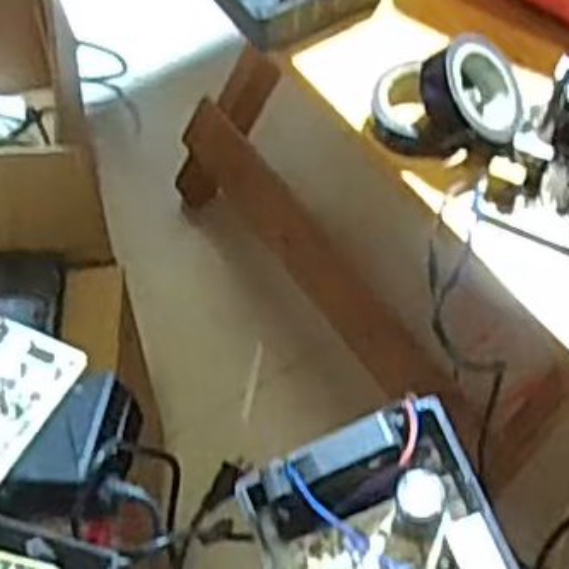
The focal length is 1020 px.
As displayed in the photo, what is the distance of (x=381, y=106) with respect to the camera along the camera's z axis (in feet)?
1.47

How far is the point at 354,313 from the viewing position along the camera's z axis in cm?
94.7

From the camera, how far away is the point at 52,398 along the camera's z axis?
0.62 meters

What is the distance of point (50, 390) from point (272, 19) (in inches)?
10.80

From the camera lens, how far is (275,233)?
1.00m

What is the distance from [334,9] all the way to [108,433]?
286 millimetres

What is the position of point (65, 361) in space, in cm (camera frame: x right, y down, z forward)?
(-12.9, 4.4, 63.6)

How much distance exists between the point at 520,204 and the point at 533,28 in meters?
0.11

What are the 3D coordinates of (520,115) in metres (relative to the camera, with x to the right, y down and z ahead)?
(0.107, -0.076, 0.450)

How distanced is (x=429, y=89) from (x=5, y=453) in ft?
1.09

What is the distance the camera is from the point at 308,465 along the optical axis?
0.36 metres

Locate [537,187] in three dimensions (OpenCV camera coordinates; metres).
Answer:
(0.109, -0.042, 0.431)

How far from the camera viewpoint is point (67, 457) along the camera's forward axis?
597mm

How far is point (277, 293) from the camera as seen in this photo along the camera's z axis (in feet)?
3.37

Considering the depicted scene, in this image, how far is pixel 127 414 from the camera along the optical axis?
2.119ft

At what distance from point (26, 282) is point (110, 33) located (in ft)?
1.70

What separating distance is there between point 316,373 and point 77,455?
432 millimetres

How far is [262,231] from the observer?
1.01 metres
